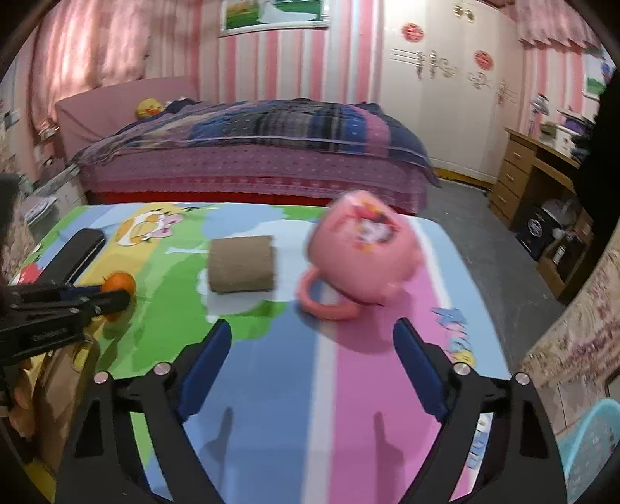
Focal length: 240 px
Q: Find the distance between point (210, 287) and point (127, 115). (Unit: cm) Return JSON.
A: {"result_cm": 233.1}
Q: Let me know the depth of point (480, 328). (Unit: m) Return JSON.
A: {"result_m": 0.167}
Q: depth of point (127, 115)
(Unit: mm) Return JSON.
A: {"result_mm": 1372}
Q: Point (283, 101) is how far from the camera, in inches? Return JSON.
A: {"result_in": 73.5}
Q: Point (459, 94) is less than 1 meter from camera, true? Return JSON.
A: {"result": false}
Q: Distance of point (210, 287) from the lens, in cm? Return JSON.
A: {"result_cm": 18.0}
